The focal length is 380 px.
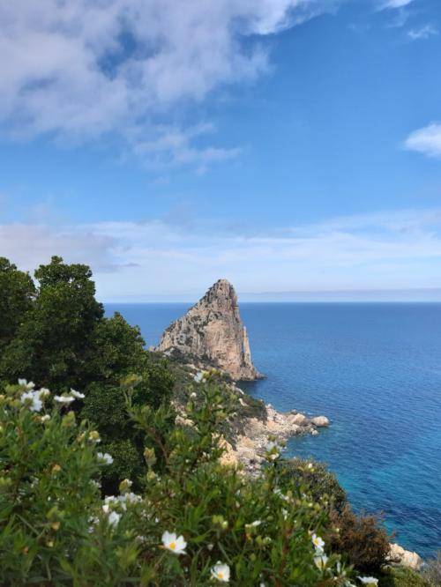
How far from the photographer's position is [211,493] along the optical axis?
10.8ft

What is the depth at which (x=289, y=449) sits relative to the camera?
4603 cm

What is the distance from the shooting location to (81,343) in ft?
61.2

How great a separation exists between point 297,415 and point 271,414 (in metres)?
4.25

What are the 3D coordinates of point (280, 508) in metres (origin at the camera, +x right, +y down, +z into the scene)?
(0.56, 2.00, 3.55)

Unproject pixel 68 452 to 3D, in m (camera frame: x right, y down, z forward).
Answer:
(-1.32, 1.39, 3.32)

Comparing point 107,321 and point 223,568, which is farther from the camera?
point 107,321

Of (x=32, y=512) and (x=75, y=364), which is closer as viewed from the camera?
(x=32, y=512)

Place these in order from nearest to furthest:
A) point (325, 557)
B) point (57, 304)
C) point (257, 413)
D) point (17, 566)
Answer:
point (17, 566) < point (325, 557) < point (57, 304) < point (257, 413)

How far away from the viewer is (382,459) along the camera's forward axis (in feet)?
144

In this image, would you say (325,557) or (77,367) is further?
(77,367)

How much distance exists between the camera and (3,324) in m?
18.4

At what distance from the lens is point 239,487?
358 cm

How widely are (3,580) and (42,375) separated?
16.2 metres

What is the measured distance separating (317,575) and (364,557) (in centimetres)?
1282

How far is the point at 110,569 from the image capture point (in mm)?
2604

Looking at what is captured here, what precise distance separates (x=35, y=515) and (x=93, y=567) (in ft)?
2.37

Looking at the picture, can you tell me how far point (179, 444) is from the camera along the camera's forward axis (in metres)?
3.82

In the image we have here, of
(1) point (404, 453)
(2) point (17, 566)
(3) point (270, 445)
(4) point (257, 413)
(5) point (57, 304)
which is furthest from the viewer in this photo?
(4) point (257, 413)

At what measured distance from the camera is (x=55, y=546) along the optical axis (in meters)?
2.77

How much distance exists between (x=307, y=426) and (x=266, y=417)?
581cm

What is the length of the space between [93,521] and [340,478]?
137 ft

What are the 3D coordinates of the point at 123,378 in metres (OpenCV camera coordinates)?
(-1.02, 0.90, 4.03)
